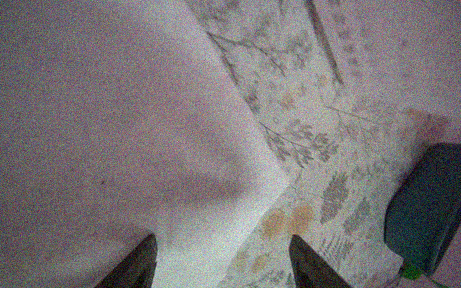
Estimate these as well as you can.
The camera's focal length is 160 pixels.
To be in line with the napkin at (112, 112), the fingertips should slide 1.9 inches left.
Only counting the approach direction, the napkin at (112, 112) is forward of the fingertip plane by 0.5 inches.
